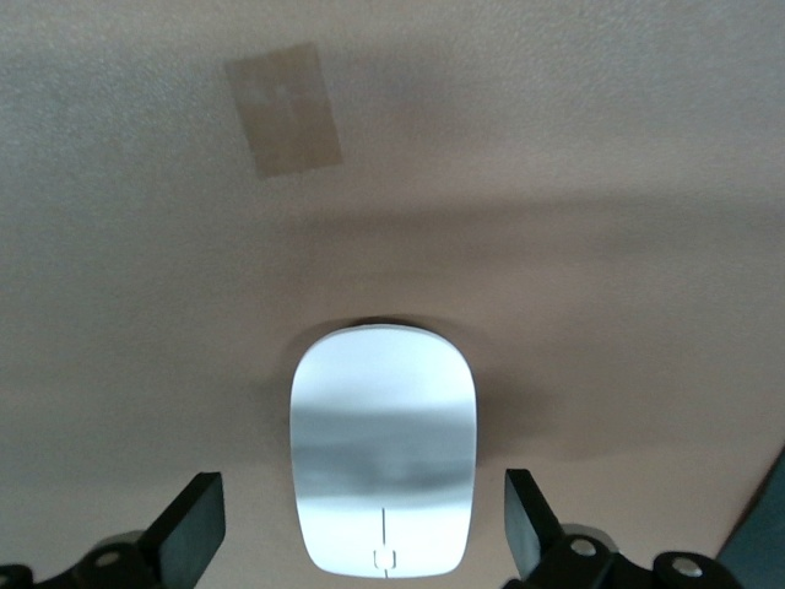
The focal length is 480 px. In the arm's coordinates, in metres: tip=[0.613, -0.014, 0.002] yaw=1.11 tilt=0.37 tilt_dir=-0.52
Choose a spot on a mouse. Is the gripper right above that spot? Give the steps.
Mouse: pixel (383, 416)
Going straight down, the gripper lands at: (366, 479)
Gap right in the image ≈ 0.007 m
Gap up in the image ≈ 0.029 m
Image right, in the arm's axes = (cos(yaw), sin(yaw)) = (cos(1.11), sin(1.11)) = (0.445, 0.896)
Image up, in the arm's axes = (-sin(yaw), cos(yaw)) = (-0.896, 0.445)
Move = gap right * image right + gap up * image up = 0.007 * (0.445, 0.896) + 0.029 * (-0.896, 0.445) = (-0.023, 0.019) m
Target = tip + move = (0.613, -0.014) + (-0.023, 0.019) = (0.590, 0.005) m
Distance to move = sqrt((-0.023)^2 + 0.019^2) = 0.030 m
Lined up (within 0.02 m)? 0.030 >= 0.02, so no
